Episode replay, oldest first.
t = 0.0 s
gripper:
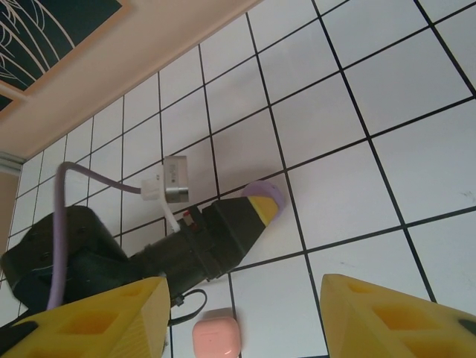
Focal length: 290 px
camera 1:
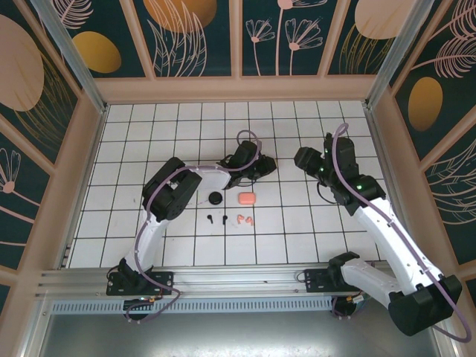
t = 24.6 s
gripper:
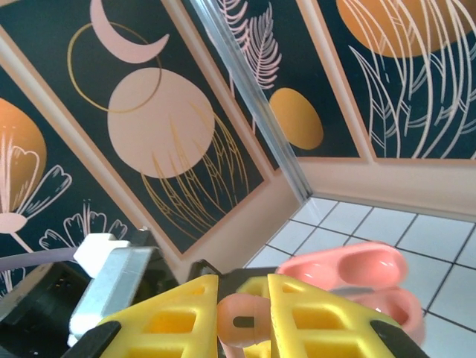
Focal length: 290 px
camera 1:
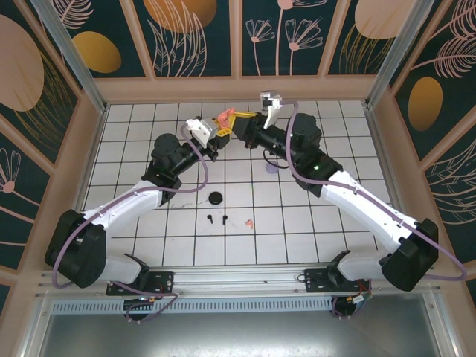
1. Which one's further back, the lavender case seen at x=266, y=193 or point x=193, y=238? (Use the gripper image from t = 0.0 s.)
The lavender case seen at x=266, y=193.
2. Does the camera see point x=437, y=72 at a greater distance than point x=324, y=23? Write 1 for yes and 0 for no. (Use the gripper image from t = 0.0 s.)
0
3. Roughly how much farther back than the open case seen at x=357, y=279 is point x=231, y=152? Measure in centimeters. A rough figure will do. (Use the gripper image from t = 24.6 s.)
65 cm.
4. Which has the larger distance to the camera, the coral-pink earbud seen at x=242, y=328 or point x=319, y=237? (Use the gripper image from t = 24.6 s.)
Point x=319, y=237.
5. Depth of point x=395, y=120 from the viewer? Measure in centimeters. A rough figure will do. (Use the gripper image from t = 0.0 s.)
31 cm.
